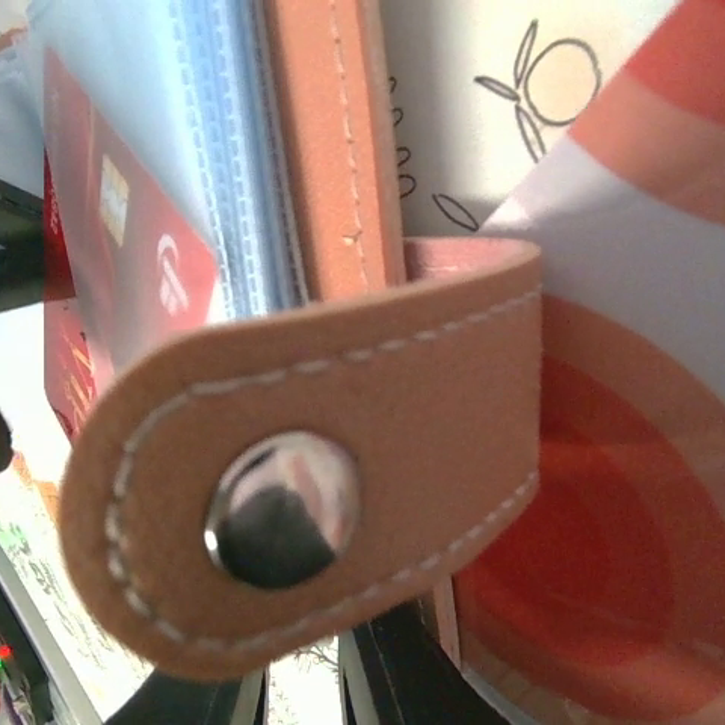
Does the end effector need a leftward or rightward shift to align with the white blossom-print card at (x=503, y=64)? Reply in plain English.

To grasp the white blossom-print card at (x=503, y=64), the jaws have to slide right.

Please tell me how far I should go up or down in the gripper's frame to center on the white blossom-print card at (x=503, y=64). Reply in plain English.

The up/down offset of the white blossom-print card at (x=503, y=64) from the tool axis, in the gripper frame, is 2.8 inches up.

